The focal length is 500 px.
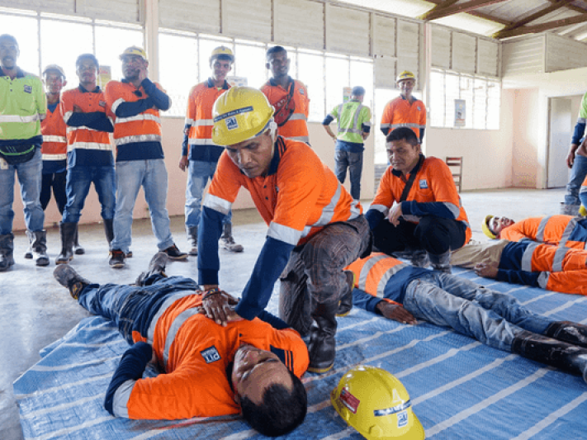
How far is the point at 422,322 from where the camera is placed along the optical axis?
278 centimetres

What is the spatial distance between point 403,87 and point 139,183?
14.2 ft

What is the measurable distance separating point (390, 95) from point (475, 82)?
11.3 feet

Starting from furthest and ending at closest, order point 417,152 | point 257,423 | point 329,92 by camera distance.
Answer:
point 329,92 > point 417,152 > point 257,423

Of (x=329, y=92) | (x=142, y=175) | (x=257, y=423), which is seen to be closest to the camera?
(x=257, y=423)

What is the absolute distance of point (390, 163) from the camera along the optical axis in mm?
3488

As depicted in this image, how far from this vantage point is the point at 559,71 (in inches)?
486

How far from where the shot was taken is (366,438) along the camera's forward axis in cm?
162

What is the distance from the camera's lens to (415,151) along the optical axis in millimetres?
3351

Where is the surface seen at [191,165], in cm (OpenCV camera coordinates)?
(-96, -51, 452)

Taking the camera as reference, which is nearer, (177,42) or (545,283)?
(545,283)

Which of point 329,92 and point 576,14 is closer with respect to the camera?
point 329,92

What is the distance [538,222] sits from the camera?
175 inches

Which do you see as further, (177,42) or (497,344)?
(177,42)

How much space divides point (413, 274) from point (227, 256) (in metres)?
2.06

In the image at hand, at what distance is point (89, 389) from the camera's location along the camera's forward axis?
1.86 metres

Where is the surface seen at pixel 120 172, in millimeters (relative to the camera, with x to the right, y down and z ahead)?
(-1461, -398, 4010)

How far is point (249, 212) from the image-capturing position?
8.10 meters

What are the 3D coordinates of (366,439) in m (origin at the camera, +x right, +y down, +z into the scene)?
(0.22, 0.70, 1.62)

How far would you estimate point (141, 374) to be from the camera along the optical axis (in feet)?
5.68

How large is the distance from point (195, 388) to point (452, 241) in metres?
2.25

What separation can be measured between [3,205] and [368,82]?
26.0ft

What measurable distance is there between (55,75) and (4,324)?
10.5 ft
